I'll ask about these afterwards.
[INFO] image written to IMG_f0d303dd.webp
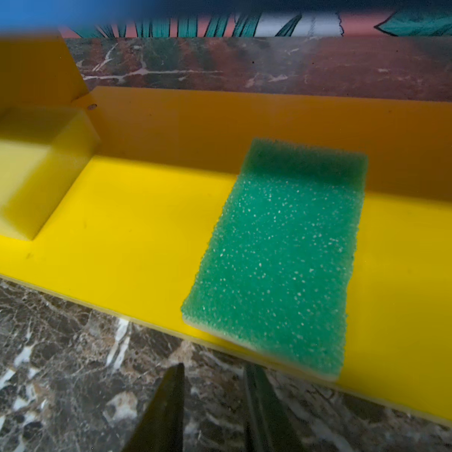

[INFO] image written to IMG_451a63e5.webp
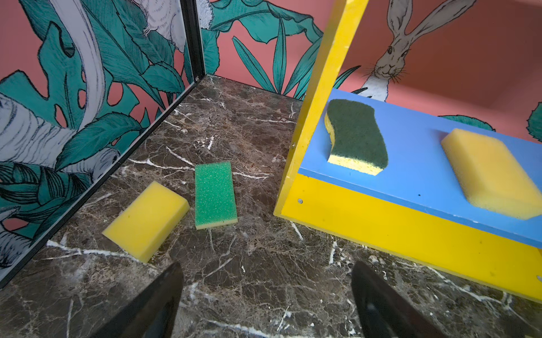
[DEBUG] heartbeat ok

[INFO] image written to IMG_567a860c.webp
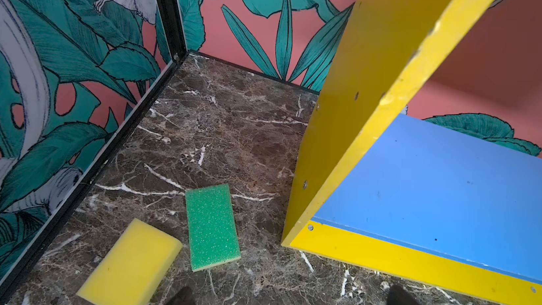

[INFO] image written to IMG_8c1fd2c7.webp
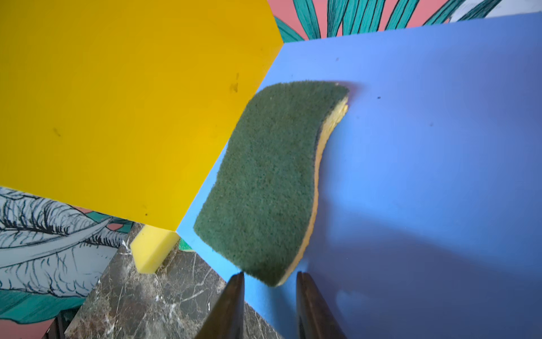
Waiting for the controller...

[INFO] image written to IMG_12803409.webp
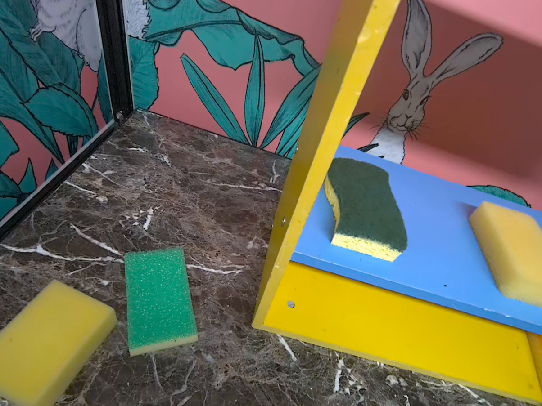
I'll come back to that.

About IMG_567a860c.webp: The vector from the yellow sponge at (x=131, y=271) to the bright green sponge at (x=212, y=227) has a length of 4.3in.
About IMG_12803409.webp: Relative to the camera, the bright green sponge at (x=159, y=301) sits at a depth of 13.4in.
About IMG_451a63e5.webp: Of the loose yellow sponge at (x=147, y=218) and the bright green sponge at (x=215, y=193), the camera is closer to the loose yellow sponge.
